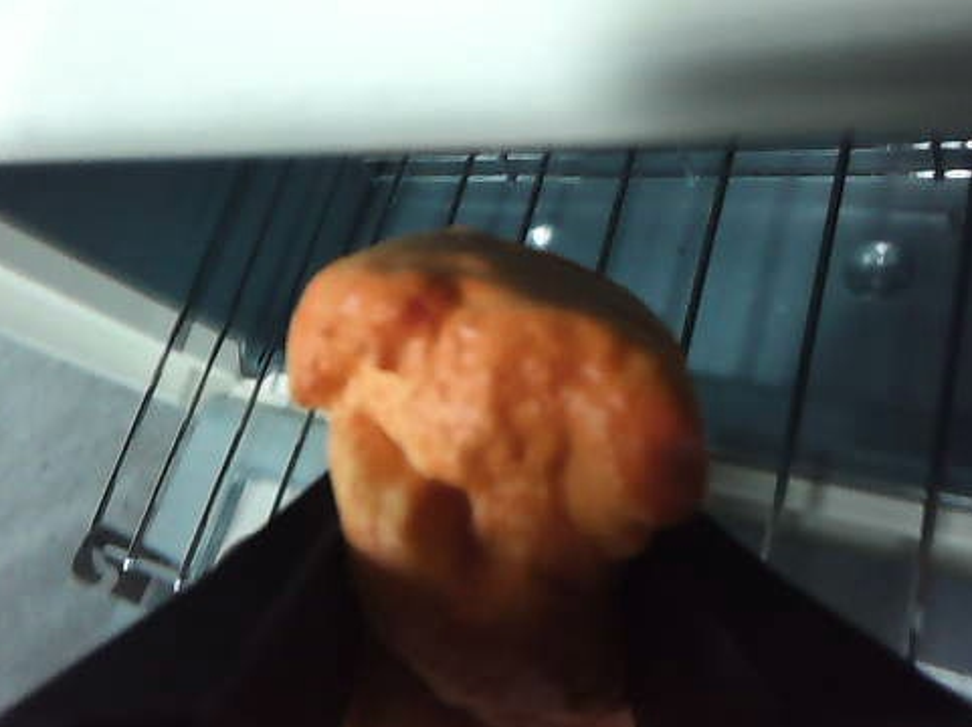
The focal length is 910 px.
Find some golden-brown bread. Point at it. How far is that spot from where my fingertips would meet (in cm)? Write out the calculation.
Where the fingertips would meet: at (490, 472), depth ~ 12.3 cm
Golden-brown bread: at (510, 402), depth ~ 8.4 cm
Ahead = object depth - fingertip depth = 8.4 - 12.3 = -3.9 cm
Right of the fingertips ~ 0.2 cm
Down from the fingertips ~ -1.6 cm
Straight-line distance = sqrt(ahead**2 + right**2 + down**2) = sqrt((-3.9)**2 + 0.2**2 + (-1.6)**2) = 4.2 cm
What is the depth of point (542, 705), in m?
0.088
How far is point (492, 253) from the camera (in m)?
0.101
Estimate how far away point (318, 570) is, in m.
0.090
